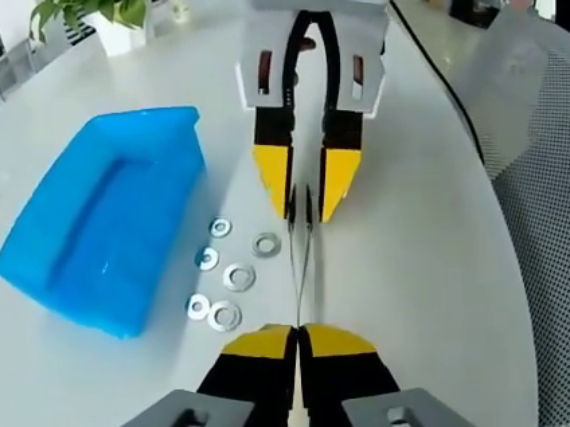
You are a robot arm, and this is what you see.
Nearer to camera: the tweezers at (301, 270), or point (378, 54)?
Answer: point (378, 54)
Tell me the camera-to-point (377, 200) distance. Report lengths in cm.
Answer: 19.9 centimetres
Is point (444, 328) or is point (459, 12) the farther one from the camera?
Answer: point (459, 12)
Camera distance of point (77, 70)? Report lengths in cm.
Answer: 50.1 centimetres
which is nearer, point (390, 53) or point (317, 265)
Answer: point (317, 265)
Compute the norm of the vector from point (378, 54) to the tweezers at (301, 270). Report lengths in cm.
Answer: 13.6 centimetres
